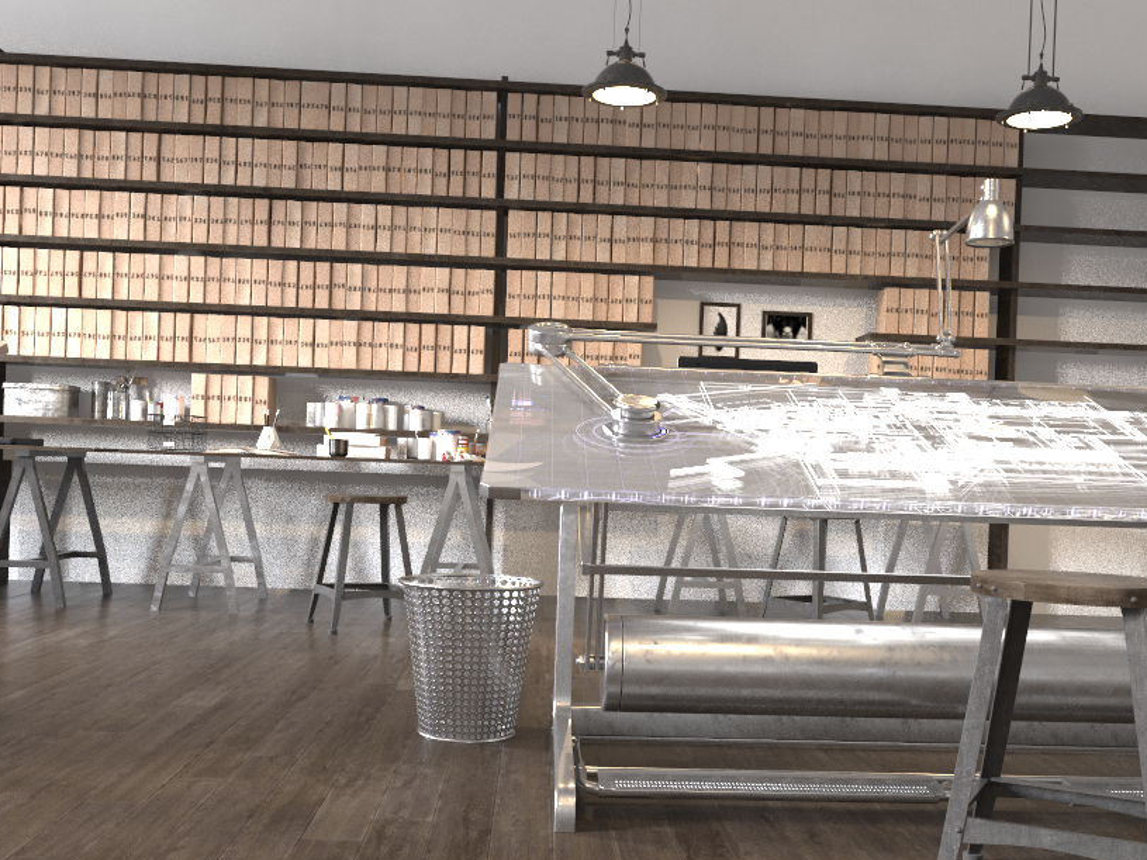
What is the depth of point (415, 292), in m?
5.843
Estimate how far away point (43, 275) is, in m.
5.729
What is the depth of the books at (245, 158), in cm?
581.6
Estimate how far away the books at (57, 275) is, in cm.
577.0
